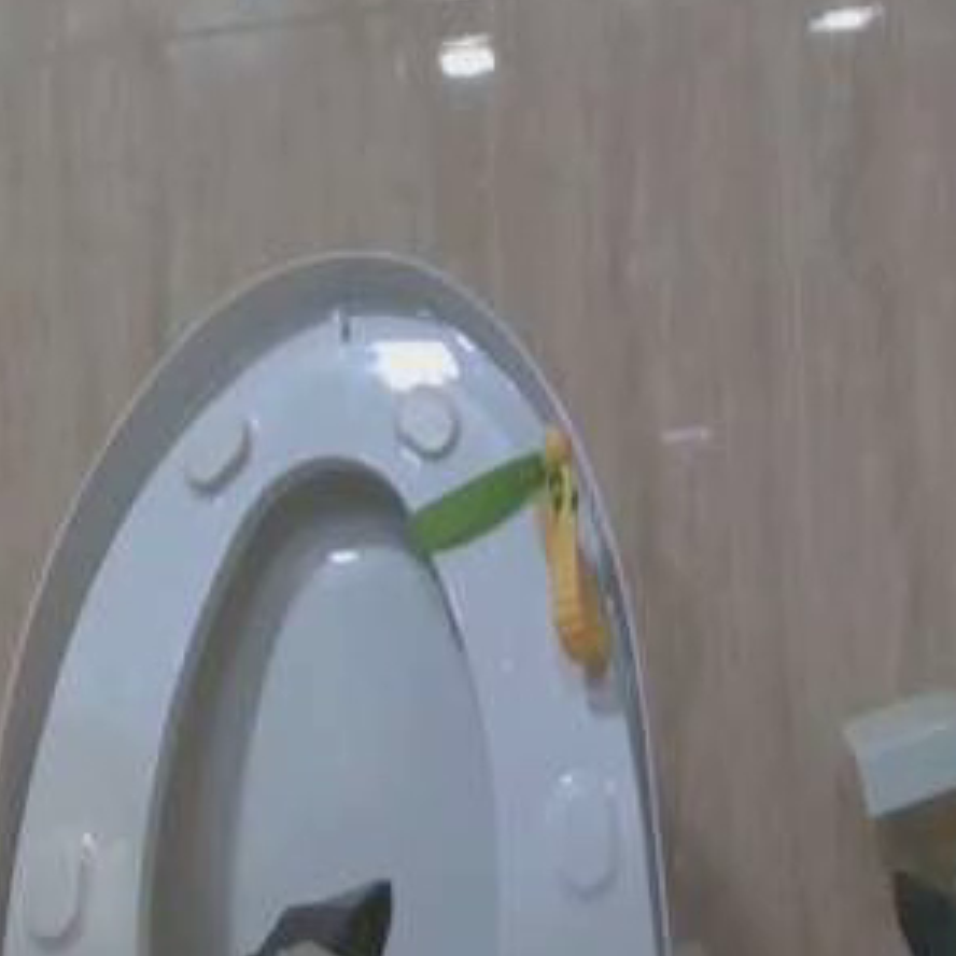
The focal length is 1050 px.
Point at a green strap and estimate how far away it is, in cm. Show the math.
Pixel: (486, 502)
Opposite edges: (419, 539), (543, 470)
Apparent size = √((543 − 419)² + (539 − 470)²) = 142 px
Actual size ≈ 7.9 cm
Depth = focal length × actual size / apparent size = 1050 × 7.9 / 142 = 58.4 cm
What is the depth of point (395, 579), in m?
0.648
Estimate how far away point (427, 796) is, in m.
0.628
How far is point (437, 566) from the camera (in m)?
0.604
